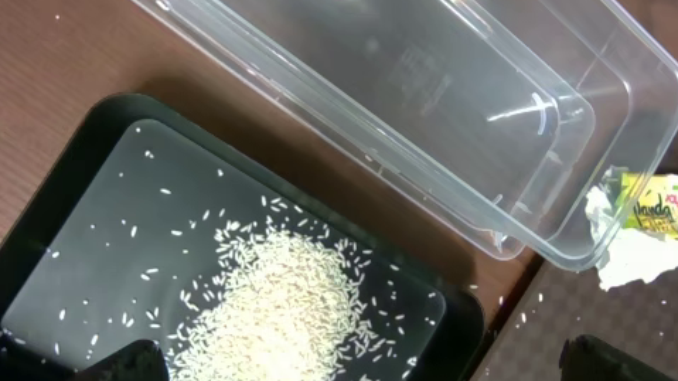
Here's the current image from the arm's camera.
Pixel (x=589, y=191) is at a depth of 278mm.
Between pixel (x=506, y=193) and pixel (x=575, y=220), the one more in the foreground is pixel (x=575, y=220).
The segment joining pixel (x=31, y=213) and pixel (x=589, y=191) has a length of 334mm.
Pixel (x=530, y=88) sits 335mm from the camera.
The front-to-back separation from pixel (x=503, y=223) back to pixel (x=31, y=213) is 41mm.
The vector from pixel (x=503, y=223) to pixel (x=575, y=220) has a length of 64mm.
Relative to the camera, pixel (x=399, y=248) sits at a depth of 322mm.
